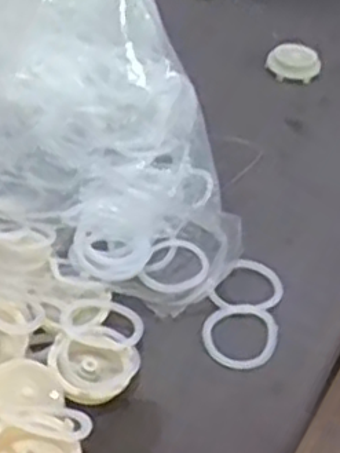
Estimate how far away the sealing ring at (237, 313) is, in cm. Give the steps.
Opposite edges: (201, 337), (277, 337)
True size ≈ 5.8 cm
Apparent size = 277 - 201 = 76 px
Focal length ≈ 800 px
Depth = focal length * true size / apparent size = 800 * 5.8 / 76 = 61.1 cm
